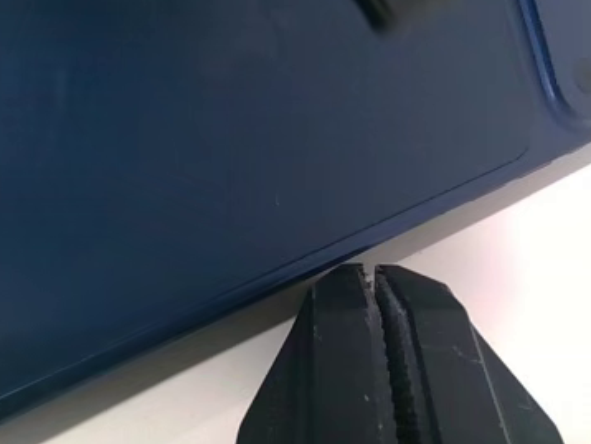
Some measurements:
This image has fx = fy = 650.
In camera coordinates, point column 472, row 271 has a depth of 11.6 centimeters.
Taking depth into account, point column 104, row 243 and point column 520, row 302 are 7.5 centimeters apart.
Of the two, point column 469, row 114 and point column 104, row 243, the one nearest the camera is point column 104, row 243.
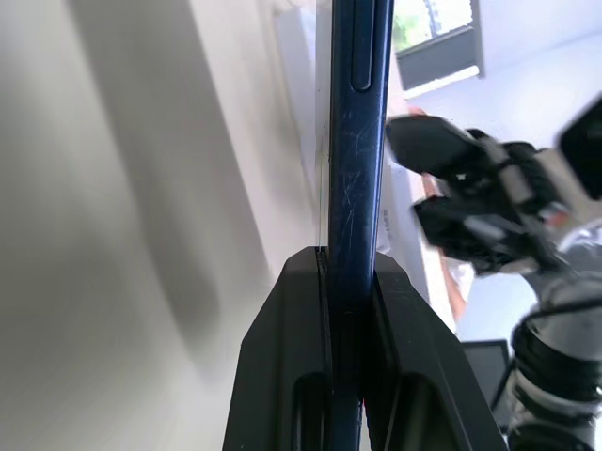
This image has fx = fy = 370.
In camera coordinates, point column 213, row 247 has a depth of 15.0 centimeters.
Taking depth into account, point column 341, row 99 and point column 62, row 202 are 8.1 centimeters apart.
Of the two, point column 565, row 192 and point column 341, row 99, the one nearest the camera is point column 341, row 99.
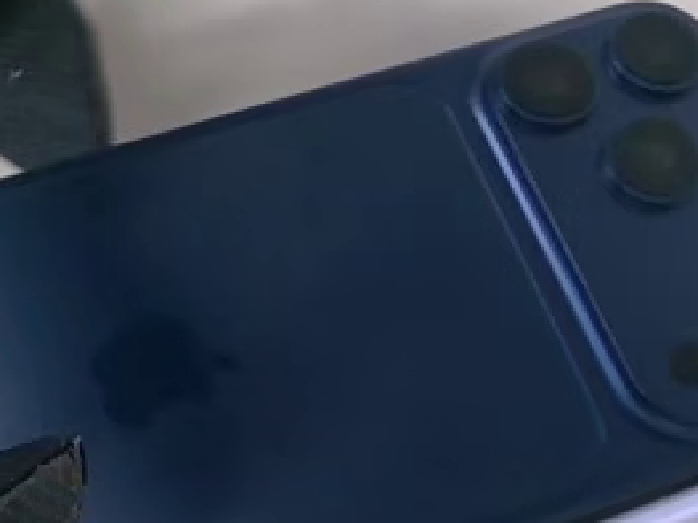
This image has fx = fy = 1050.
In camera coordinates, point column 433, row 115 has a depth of 17.1 centimeters.
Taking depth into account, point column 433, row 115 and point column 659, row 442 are 6.3 centimeters apart.
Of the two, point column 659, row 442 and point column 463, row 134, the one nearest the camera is point column 659, row 442.
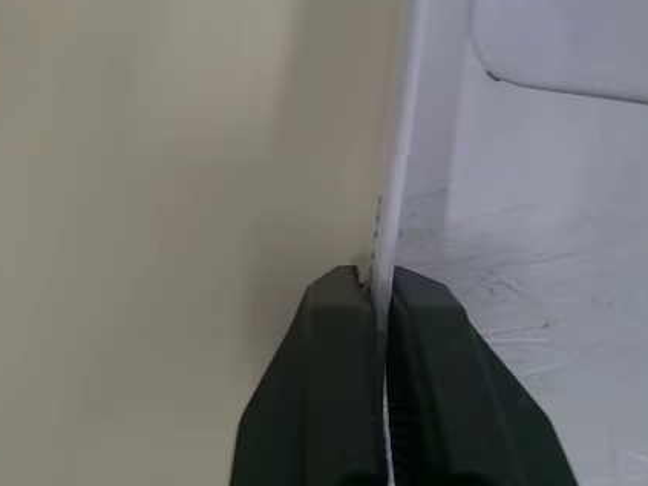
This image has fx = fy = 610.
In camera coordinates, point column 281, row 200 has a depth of 10.8 centimeters.
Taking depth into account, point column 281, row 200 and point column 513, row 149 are 4.2 centimeters apart.
